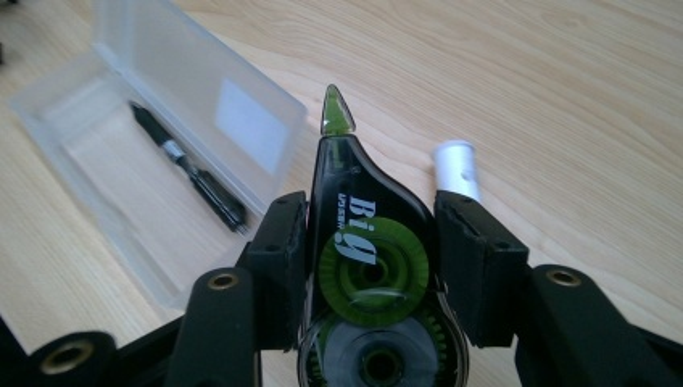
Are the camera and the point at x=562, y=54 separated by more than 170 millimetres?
Yep.
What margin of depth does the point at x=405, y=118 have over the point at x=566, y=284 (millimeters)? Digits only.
186
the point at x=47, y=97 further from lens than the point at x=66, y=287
Yep.
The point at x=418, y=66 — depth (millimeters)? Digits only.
269
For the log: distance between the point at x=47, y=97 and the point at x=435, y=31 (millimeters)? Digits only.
315
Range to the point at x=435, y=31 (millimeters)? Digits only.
283
